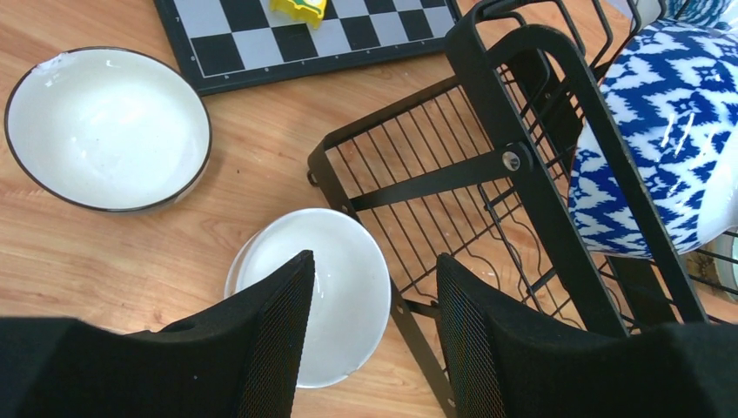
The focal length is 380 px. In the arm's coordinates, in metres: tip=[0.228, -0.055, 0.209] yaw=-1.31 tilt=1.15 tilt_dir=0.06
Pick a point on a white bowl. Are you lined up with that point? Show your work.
White bowl: pixel (109, 134)
Spot straight below the gripper: (284, 281)
Offset right in the image ≈ -0.142 m
Offset up in the image ≈ 0.103 m
Image right, in the arm's axes = (cos(yaw), sin(yaw)) = (cos(-1.31), sin(-1.31)) = (0.258, -0.966)
Image up, in the arm's axes = (-sin(yaw), cos(yaw)) = (0.966, 0.258)
Move = offset right × image right + offset up × image up = -0.142 × (0.258, -0.966) + 0.103 × (0.966, 0.258) = (0.063, 0.164) m
Goal = tip + move = (0.228, -0.055) + (0.063, 0.164) = (0.291, 0.109) m
Length of the move = √(0.063² + 0.164²) = 0.176 m
Lined up (within 0.02 m)? 0.176 ≥ 0.02, so no
